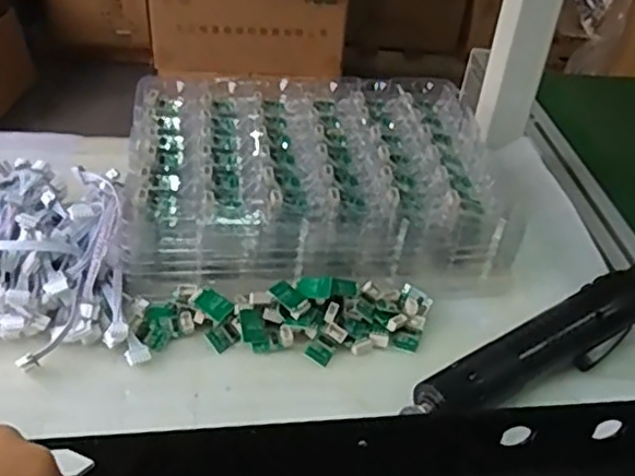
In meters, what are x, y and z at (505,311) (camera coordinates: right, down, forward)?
(0.137, 0.054, 0.516)

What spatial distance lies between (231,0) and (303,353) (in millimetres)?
1769

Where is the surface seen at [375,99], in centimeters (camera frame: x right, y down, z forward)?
(5.2, -12.3, 63.0)

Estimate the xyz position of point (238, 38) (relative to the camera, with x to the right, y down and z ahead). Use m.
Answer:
(-0.237, -0.600, 2.118)

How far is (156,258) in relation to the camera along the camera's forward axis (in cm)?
47.0

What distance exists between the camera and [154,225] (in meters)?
0.478

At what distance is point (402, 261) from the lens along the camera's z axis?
51.5 centimetres

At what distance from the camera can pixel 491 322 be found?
507 millimetres

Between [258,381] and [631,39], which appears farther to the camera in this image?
[631,39]

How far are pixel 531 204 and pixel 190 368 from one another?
32.6cm

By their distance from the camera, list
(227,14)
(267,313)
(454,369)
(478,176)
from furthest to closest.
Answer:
(227,14) > (478,176) > (267,313) > (454,369)

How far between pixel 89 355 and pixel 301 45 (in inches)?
71.74

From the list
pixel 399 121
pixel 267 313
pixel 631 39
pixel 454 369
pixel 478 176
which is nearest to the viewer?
pixel 454 369

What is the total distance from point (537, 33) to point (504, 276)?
0.792 feet

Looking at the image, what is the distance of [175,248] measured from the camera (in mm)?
469

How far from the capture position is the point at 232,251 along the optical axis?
48.2 centimetres

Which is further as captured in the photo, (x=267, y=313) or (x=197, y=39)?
(x=197, y=39)

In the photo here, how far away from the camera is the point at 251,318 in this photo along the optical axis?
0.466 metres

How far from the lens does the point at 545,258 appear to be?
22.03 inches

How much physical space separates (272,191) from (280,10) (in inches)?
66.05

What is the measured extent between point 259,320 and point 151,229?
96 mm

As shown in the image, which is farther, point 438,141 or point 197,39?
point 197,39

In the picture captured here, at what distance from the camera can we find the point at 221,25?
2.080m
